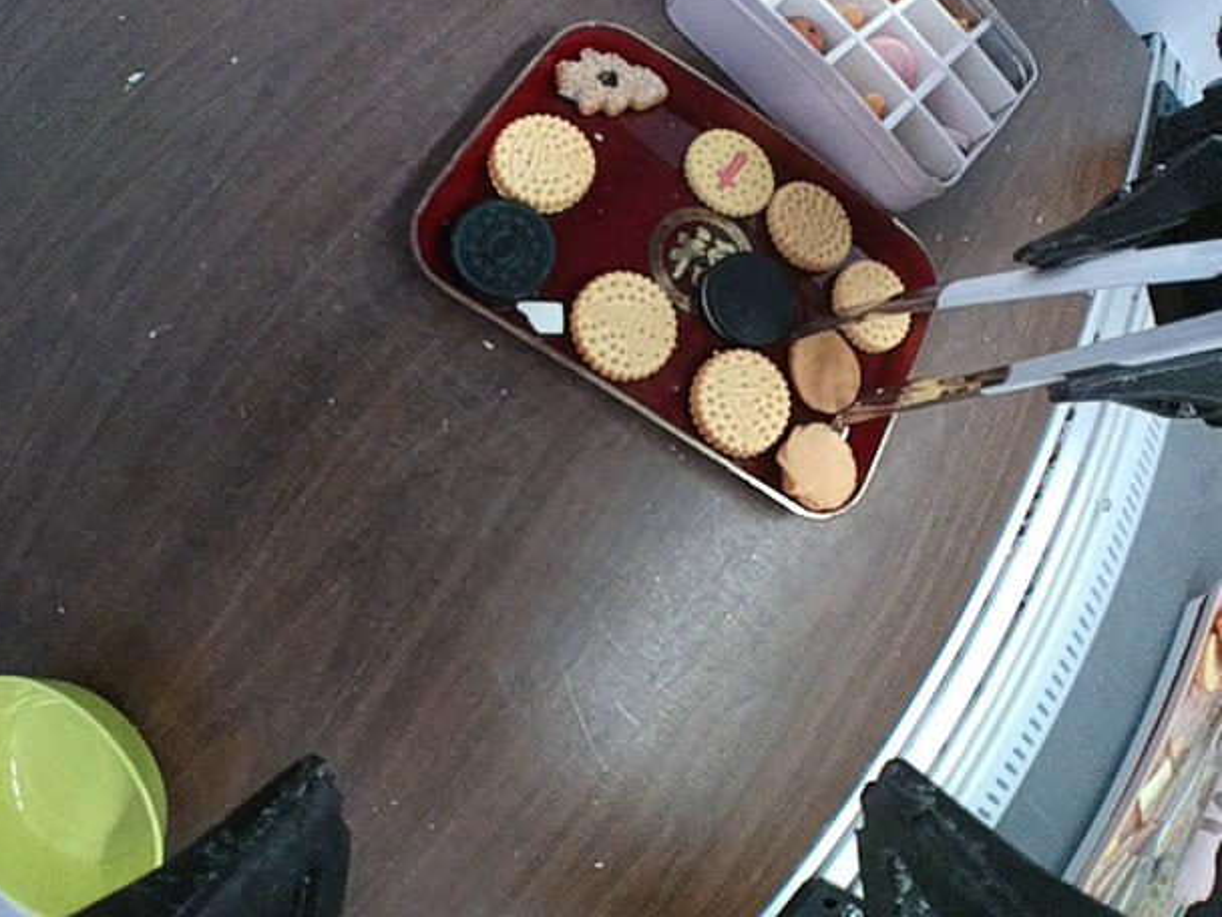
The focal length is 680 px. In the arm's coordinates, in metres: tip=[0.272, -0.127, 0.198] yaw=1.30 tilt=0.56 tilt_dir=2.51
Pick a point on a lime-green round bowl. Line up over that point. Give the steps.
Lime-green round bowl: pixel (49, 785)
Going straight down, the gripper lands at: (503, 623)
Gap right in the picture ~ -0.214 m
Gap up in the picture ~ -0.084 m
Picture right, in the arm's axes = (cos(yaw), sin(yaw)) = (cos(1.30), sin(1.30)) = (0.267, 0.964)
Picture up, in the arm's axes = (-sin(yaw), cos(yaw)) = (-0.964, 0.267)
Move = gap right * picture right + gap up * picture up = -0.214 * (0.267, 0.964) + (-0.084) * (-0.964, 0.267) = (0.024, -0.229) m
Goal = tip + move = (0.272, -0.127) + (0.024, -0.229) = (0.296, -0.356) m
Distance to move = sqrt(0.024**2 + (-0.229)**2) = 0.230 m
Already lined up (within 0.02 m)? 0.230 >= 0.02, so no
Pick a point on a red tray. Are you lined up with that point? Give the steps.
Red tray: pixel (616, 228)
Going straight down, the gripper lands at: (503, 623)
Gap right in the picture ~ 0.047 m
Gap up in the picture ~ 0.177 m
Picture right, in the arm's axes = (cos(yaw), sin(yaw)) = (cos(1.30), sin(1.30)) = (0.267, 0.964)
Picture up, in the arm's axes = (-sin(yaw), cos(yaw)) = (-0.964, 0.267)
Move = gap right * picture right + gap up * picture up = 0.047 * (0.267, 0.964) + 0.177 * (-0.964, 0.267) = (-0.158, 0.093) m
Goal = tip + move = (0.272, -0.127) + (-0.158, 0.093) = (0.114, -0.034) m
Distance to move = sqrt((-0.158)**2 + 0.093**2) = 0.183 m
Lined up (within 0.02 m)? 0.183 >= 0.02, so no
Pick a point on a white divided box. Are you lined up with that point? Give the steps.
White divided box: pixel (732, 3)
Going straight down, the gripper lands at: (503, 623)
Gap right in the picture ~ 0.097 m
Gap up in the picture ~ 0.296 m
Picture right, in the arm's axes = (cos(yaw), sin(yaw)) = (cos(1.30), sin(1.30)) = (0.267, 0.964)
Picture up, in the arm's axes = (-sin(yaw), cos(yaw)) = (-0.964, 0.267)
Move = gap right * picture right + gap up * picture up = 0.097 * (0.267, 0.964) + 0.296 * (-0.964, 0.267) = (-0.259, 0.173) m
Goal = tip + move = (0.272, -0.127) + (-0.259, 0.173) = (0.013, 0.046) m
Distance to move = sqrt((-0.259)**2 + 0.173**2) = 0.311 m
Lined up (within 0.02 m)? 0.311 >= 0.02, so no
